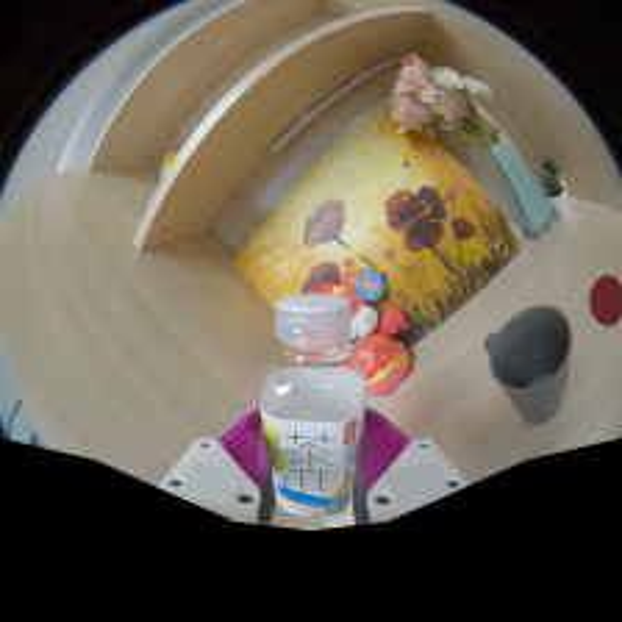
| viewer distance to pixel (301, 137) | 43.4 cm |
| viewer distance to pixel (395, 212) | 40.2 cm |
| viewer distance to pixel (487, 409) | 22.0 cm |
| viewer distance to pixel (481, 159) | 35.6 cm |
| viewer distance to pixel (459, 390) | 28.6 cm |
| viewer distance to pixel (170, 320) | 31.5 cm |
